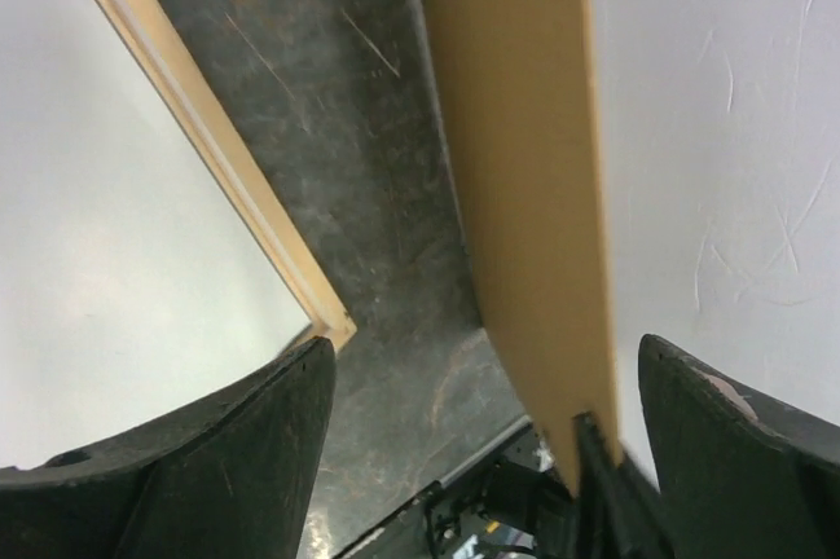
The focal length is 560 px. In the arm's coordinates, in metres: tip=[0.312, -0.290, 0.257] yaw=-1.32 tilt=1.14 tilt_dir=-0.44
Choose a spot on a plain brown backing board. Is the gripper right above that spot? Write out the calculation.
Plain brown backing board: pixel (545, 140)
Where the gripper would land: (107, 287)
Error right in the picture ≈ 0.124 m
Error up in the picture ≈ 0.073 m
Picture right, in the arm's axes = (cos(yaw), sin(yaw)) = (cos(-1.32), sin(-1.32)) = (0.248, -0.969)
Picture up, in the arm's axes = (-sin(yaw), cos(yaw)) = (0.969, 0.248)
Move = error right × picture right + error up × picture up = 0.124 × (0.248, -0.969) + 0.073 × (0.969, 0.248) = (0.101, -0.102) m
New position = tip + move = (0.312, -0.290) + (0.101, -0.102) = (0.413, -0.392) m
Length of the move = √(0.101² + (-0.102)²) = 0.144 m
Lined up (within 0.02 m)? 0.144 ≥ 0.02, so no
